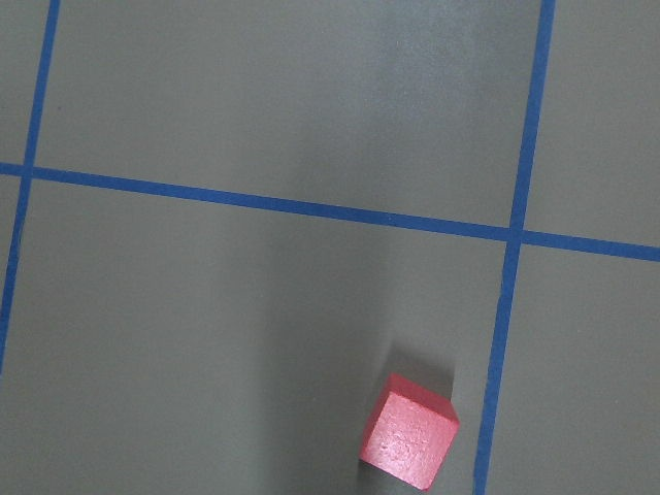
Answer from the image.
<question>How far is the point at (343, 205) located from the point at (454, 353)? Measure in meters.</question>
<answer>0.140</answer>
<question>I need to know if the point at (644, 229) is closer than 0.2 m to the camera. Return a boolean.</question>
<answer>False</answer>
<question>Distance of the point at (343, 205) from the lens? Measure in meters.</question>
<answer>0.370</answer>
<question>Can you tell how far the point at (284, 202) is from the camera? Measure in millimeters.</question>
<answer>376</answer>
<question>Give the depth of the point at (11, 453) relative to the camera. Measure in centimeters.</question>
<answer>40.2</answer>
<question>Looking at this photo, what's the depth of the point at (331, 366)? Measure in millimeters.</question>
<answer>369</answer>
